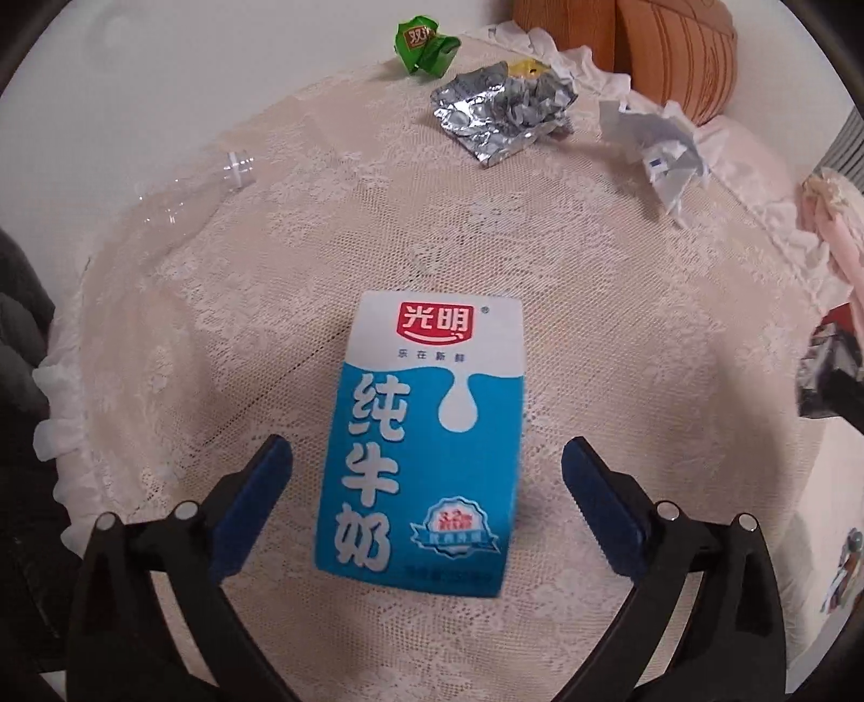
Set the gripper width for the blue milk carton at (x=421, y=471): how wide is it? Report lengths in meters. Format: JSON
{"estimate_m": 0.061}
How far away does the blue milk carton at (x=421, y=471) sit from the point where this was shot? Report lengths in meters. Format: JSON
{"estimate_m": 0.098}
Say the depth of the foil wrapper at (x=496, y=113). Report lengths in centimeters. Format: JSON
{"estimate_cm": 19.8}
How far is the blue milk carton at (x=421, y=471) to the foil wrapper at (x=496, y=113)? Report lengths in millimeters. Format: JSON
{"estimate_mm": 243}
